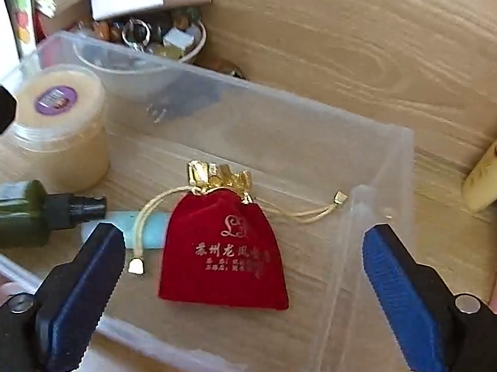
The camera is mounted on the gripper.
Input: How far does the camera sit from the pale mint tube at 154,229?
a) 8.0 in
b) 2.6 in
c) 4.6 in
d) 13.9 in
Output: a
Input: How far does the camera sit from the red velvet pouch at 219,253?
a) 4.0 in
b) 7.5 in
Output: b
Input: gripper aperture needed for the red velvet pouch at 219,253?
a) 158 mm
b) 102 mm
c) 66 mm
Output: c
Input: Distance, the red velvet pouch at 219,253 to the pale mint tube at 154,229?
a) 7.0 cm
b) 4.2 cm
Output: b
